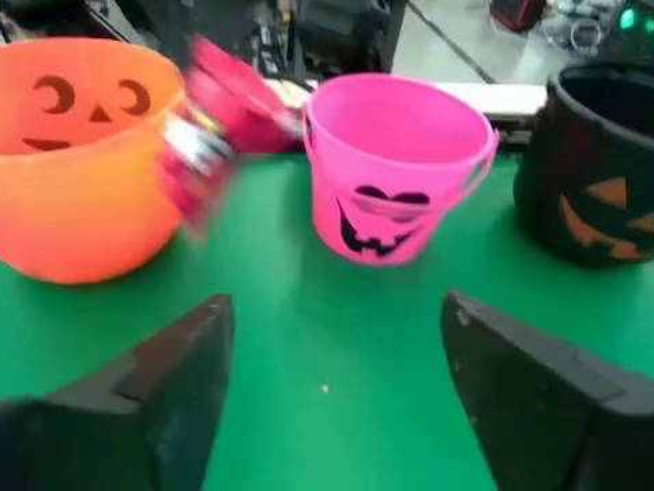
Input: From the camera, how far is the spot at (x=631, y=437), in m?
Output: 0.056 meters
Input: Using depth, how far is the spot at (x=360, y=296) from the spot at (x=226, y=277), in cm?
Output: 11.1 centimeters
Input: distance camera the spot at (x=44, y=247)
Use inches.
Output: 11.0 inches
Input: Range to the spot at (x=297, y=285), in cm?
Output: 36.6 centimeters
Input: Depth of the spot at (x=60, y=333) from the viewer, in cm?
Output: 30.3 centimeters
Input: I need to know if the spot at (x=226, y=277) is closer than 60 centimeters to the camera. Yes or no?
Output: Yes
